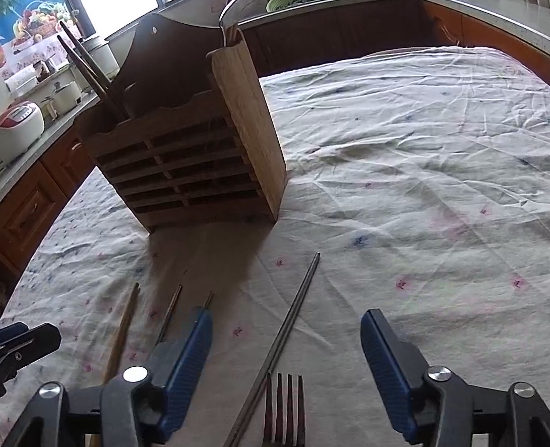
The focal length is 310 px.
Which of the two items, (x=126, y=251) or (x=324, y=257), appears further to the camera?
(x=126, y=251)

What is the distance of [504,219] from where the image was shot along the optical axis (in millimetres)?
176

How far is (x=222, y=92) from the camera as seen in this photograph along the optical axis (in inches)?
6.99

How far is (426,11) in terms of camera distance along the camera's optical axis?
88.5 centimetres

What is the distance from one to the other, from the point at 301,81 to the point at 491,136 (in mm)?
308

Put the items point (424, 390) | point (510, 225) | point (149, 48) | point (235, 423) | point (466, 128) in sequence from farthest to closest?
point (466, 128) > point (149, 48) > point (510, 225) > point (235, 423) > point (424, 390)

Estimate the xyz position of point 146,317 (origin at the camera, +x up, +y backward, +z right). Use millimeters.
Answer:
(-72, -219, -100)

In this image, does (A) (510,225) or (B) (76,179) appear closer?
(A) (510,225)

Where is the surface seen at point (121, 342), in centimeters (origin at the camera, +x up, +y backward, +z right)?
(-9.2, -20.9, -12.1)

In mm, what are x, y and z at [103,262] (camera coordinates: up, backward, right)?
(-40, -290, -181)

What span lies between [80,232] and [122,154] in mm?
197

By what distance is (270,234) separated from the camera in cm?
24.2

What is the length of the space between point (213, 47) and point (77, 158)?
1.169 meters

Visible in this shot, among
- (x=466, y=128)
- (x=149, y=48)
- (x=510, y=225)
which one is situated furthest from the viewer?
(x=466, y=128)

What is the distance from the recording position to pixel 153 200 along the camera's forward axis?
26.3 centimetres

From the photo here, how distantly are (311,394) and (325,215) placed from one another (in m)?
0.135

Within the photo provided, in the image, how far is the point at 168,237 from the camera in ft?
0.922

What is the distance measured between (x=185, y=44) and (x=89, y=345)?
0.260m

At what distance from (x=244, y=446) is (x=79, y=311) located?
0.211 metres

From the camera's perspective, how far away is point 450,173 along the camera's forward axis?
224mm

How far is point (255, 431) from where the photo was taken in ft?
0.456

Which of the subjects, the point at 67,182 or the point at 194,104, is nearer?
the point at 194,104

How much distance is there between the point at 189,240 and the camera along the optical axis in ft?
0.875
